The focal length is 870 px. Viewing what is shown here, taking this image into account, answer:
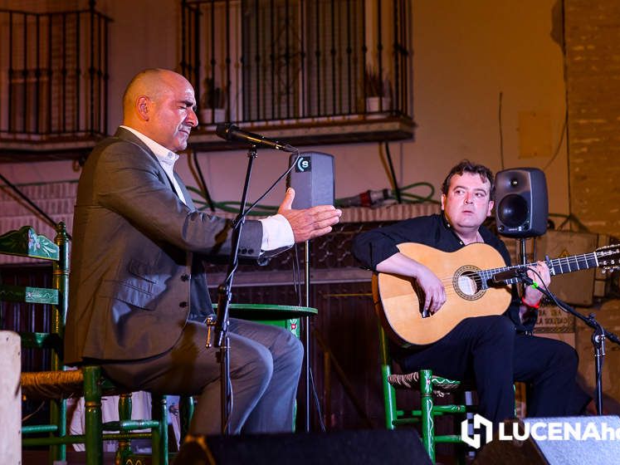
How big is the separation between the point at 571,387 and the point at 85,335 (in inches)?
86.0

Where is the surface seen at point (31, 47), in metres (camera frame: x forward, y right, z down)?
(7.48, -2.38, -1.58)

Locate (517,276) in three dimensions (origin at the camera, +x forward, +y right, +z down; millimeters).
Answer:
(3943, 944, 202)

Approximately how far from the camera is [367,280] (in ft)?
20.7

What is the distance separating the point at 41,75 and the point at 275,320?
448 cm

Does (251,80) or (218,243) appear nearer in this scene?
(218,243)

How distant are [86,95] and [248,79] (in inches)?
53.0

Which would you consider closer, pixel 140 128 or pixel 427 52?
pixel 140 128

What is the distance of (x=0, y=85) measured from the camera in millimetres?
7413

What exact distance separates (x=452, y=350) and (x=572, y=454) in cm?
151

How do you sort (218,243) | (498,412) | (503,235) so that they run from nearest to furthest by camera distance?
(218,243) → (498,412) → (503,235)

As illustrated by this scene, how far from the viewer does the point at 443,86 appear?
22.2 ft

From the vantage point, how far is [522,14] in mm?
6632

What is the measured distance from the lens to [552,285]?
605cm

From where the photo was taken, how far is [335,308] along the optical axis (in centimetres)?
635

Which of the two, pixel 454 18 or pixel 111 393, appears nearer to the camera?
pixel 111 393

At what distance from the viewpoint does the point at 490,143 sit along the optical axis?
6592 mm

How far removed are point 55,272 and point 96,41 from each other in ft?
13.6

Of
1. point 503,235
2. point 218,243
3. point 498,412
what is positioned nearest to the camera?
point 218,243

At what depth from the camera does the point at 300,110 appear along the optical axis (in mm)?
7095

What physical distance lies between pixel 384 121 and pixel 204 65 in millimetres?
1706

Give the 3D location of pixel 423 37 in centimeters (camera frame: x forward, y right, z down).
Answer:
(682, 89, -153)

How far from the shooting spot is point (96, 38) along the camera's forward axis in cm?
738
